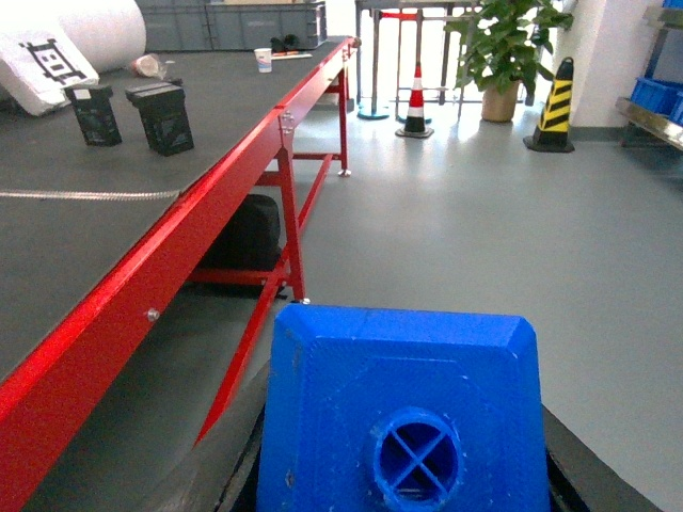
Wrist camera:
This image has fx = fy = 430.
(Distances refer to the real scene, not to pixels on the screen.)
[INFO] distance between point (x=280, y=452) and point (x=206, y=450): 1.2 cm.
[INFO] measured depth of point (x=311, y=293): 186.7 cm.
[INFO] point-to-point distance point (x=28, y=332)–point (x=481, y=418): 56.5 cm.
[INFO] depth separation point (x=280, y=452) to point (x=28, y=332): 41.6 cm.
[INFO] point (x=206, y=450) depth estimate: 6.6 cm.
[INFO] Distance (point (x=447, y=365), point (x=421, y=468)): 1.6 cm.
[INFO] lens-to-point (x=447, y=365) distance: 6.5 cm.
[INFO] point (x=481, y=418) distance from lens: 6.5 cm.
